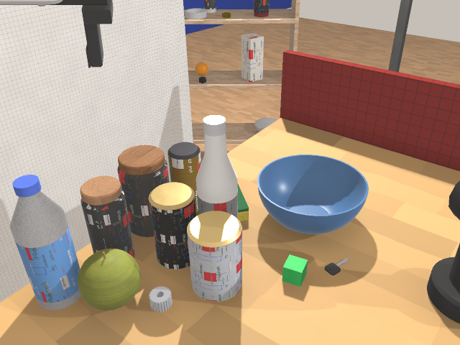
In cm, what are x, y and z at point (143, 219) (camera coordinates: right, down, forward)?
(-14.0, 7.6, 71.1)

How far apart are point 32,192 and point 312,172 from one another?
1.590ft

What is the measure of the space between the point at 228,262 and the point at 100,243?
0.642ft

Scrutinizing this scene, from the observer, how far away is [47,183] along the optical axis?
3.305 feet

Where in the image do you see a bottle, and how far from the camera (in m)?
(44,245), 0.554 m

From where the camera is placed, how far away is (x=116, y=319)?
598mm

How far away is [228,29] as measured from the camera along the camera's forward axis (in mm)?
4948

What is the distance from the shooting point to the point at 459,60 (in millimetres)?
3942

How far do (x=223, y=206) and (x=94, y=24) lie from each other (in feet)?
1.185

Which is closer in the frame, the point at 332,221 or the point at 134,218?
the point at 332,221

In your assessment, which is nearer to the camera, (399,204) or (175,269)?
(175,269)

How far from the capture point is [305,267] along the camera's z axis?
25.37 inches

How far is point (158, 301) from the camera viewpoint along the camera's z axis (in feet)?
1.965

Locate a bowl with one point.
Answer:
[312,192]

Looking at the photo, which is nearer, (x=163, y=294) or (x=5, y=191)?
(x=163, y=294)

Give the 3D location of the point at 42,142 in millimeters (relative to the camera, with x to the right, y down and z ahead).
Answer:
(-409, -65, 965)

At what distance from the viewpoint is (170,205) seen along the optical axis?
1.997 ft

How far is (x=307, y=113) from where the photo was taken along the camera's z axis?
42.47 inches

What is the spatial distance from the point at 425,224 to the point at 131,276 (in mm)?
496
